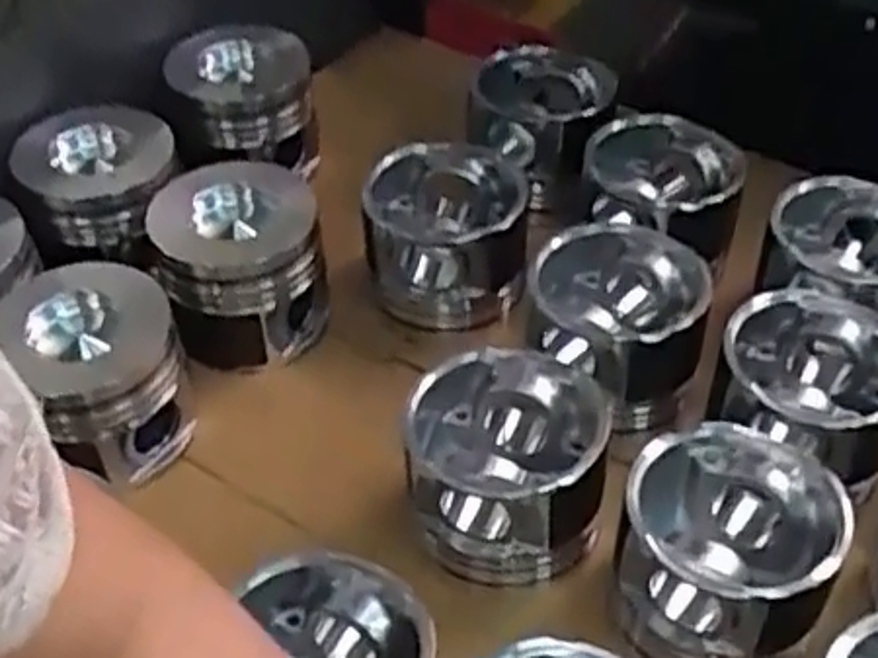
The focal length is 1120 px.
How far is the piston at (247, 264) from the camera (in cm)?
79.7
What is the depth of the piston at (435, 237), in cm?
82.2
